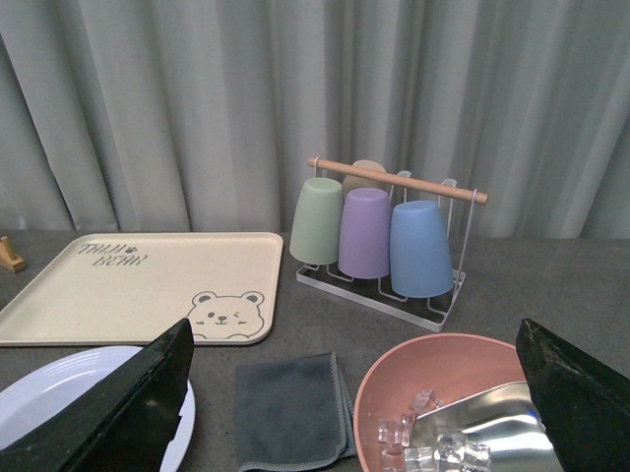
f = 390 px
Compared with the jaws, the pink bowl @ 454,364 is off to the right.
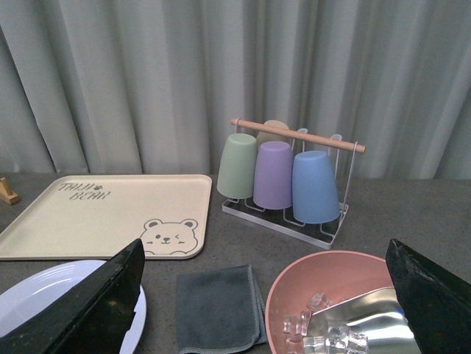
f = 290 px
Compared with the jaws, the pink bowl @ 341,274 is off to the right.
